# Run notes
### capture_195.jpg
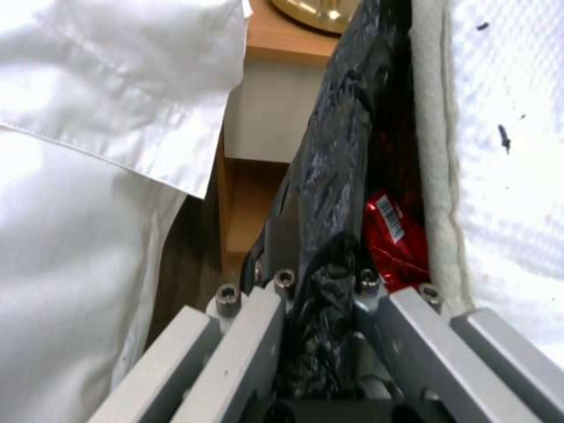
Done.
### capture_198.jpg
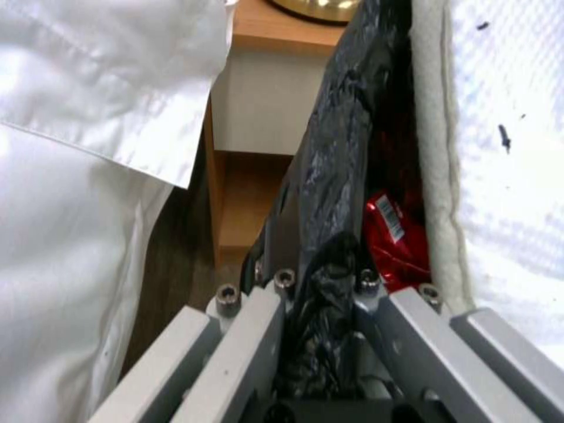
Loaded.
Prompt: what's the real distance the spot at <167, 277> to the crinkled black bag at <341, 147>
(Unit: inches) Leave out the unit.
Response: 24.7

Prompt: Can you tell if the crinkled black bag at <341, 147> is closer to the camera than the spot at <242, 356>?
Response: No.

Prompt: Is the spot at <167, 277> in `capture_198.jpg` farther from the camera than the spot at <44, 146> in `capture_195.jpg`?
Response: Yes.

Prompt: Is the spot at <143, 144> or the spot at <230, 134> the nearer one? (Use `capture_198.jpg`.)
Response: spot at <143, 144>

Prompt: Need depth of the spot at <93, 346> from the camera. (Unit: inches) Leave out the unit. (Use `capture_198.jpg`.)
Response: 7.2

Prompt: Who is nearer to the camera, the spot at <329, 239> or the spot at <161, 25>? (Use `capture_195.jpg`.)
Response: spot at <329, 239>

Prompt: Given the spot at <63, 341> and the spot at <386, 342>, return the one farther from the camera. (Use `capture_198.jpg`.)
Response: spot at <63, 341>

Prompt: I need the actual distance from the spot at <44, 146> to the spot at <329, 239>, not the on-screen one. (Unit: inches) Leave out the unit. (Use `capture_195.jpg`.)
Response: 6.0

